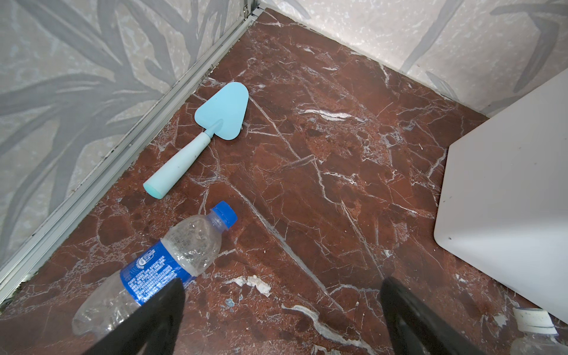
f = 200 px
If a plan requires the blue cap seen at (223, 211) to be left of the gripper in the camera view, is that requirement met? Yes
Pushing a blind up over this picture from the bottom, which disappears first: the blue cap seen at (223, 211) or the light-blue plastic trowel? The blue cap
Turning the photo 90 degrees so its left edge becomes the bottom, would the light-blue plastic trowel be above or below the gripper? Below
